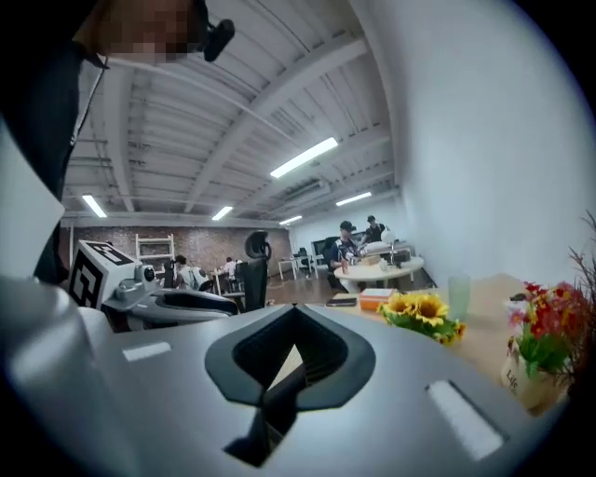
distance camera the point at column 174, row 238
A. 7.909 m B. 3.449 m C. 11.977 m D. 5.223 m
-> B
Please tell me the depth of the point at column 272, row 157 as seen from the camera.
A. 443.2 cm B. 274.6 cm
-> B
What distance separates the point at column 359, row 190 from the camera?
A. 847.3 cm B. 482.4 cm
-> B
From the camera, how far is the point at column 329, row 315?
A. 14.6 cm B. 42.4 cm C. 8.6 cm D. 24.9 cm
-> C
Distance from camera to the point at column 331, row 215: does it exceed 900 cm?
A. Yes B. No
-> B
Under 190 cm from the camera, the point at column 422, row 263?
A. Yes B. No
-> A
